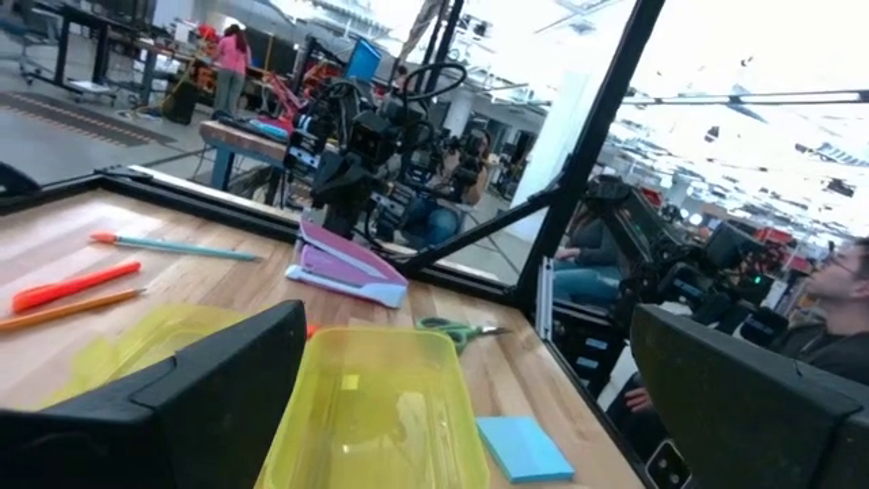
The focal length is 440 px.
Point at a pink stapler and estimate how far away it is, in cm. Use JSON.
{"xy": [340, 265], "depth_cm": 60.6}
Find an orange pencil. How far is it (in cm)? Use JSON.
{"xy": [52, 313], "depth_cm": 37.0}
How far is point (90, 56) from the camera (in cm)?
491.8
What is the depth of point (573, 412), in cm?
52.5
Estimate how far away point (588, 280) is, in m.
2.563
